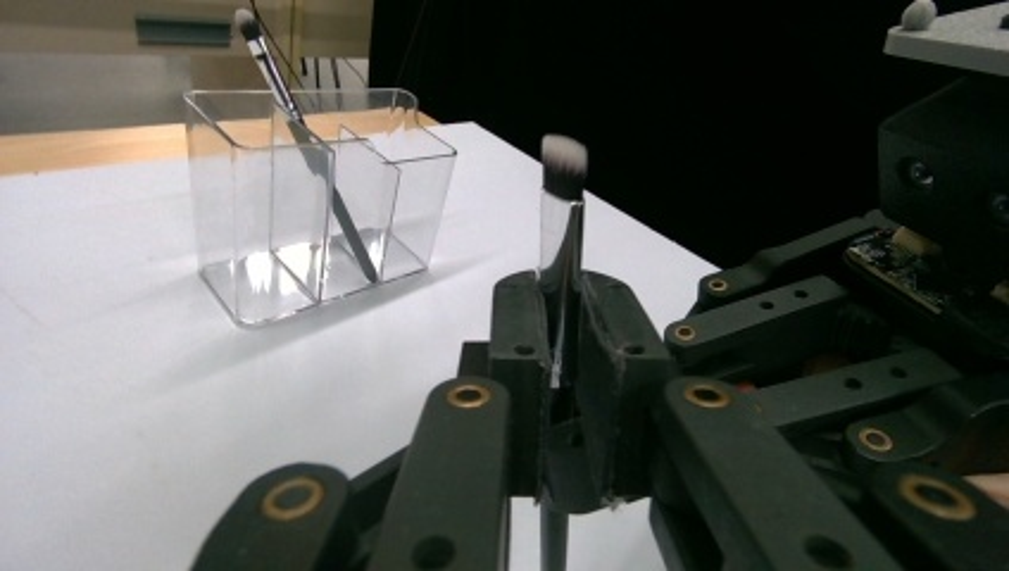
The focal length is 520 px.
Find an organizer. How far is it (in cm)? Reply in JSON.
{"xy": [298, 184], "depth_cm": 23.4}
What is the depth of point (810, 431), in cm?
10.6
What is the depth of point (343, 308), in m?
0.296
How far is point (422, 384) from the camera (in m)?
0.267
